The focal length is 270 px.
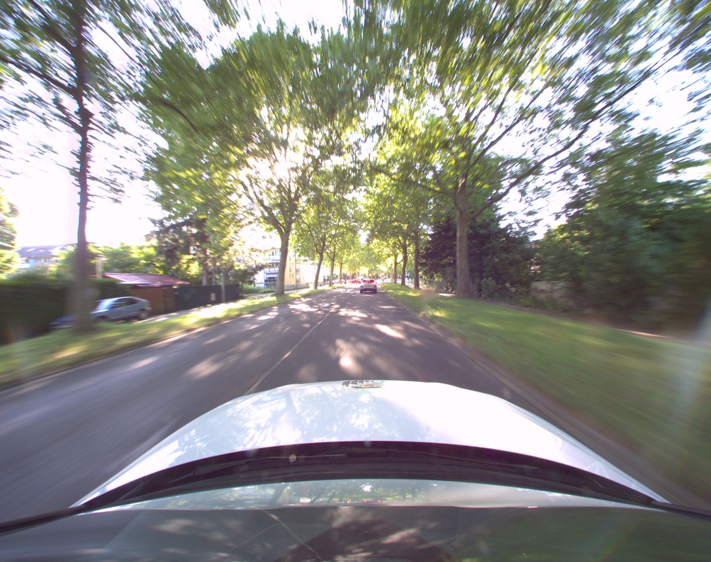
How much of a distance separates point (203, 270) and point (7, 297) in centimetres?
1616

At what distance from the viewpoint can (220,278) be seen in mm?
31003

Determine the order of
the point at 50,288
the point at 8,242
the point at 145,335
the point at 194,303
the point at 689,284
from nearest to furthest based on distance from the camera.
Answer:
the point at 145,335 < the point at 689,284 < the point at 50,288 < the point at 194,303 < the point at 8,242

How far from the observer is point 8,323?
34.6 ft

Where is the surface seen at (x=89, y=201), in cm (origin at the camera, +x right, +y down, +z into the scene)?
(-729, -207, 716)

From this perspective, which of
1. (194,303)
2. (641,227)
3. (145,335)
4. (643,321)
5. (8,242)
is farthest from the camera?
(8,242)

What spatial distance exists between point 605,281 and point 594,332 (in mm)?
7814

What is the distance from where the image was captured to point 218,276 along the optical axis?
103ft

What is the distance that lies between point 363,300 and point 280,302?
545 centimetres

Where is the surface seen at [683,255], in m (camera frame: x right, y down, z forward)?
(10.67, -0.79, 8.78)

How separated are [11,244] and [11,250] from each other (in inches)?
26.8

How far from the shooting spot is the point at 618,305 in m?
11.6

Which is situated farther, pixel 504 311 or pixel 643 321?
pixel 643 321

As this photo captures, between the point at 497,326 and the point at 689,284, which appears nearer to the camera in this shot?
the point at 497,326

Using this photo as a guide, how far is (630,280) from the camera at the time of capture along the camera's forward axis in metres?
10.7

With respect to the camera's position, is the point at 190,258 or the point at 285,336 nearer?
the point at 285,336

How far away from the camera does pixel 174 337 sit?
288 inches

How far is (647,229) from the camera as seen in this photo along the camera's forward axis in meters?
15.2

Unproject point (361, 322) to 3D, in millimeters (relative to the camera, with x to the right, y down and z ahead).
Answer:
(50, 1471, 9134)

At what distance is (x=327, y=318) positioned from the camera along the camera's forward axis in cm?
1021

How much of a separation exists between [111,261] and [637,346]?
111 ft

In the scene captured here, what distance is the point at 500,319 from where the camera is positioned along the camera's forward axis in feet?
26.4

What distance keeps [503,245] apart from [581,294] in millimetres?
10091
